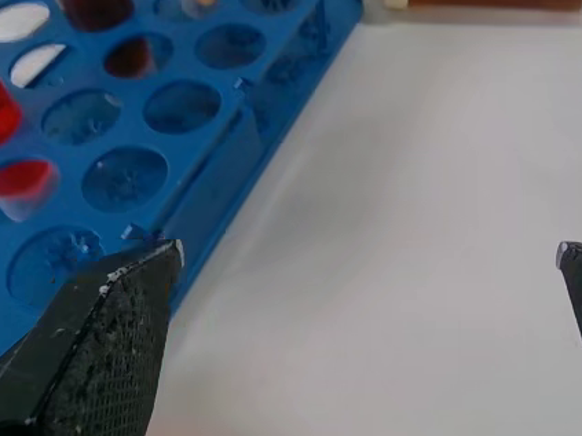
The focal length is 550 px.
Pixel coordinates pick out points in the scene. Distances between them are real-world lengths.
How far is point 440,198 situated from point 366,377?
0.079m

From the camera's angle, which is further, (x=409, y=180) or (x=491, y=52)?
(x=491, y=52)

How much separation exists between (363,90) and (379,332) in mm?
120

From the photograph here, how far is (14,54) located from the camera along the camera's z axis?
21.5 centimetres

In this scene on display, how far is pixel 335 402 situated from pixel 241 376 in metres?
0.032

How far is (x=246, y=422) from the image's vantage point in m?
0.173

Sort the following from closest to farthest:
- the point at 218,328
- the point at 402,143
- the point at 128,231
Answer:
the point at 128,231 < the point at 218,328 < the point at 402,143

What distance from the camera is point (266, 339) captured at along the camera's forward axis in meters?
0.188

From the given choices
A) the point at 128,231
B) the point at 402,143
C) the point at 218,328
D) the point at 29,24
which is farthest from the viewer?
the point at 29,24

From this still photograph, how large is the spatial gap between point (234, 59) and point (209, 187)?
56 millimetres

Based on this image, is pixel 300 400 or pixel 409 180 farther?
pixel 409 180

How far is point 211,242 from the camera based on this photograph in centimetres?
20.9

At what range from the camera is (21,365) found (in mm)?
62

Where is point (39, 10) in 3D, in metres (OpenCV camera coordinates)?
(-0.137, -0.113, 0.300)

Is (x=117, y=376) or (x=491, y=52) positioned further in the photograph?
(x=491, y=52)

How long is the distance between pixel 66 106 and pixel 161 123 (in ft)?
0.116

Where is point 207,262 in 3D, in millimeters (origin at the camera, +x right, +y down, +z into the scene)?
(-32, 17, 208)

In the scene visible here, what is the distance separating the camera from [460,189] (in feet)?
0.706

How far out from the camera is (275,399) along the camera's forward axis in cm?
17.6

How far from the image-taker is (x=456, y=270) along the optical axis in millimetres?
195

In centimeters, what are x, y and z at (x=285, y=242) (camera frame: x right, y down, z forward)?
(-0.2, 1.0, 21.0)

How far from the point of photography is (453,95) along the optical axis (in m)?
0.245

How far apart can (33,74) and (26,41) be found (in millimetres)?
24
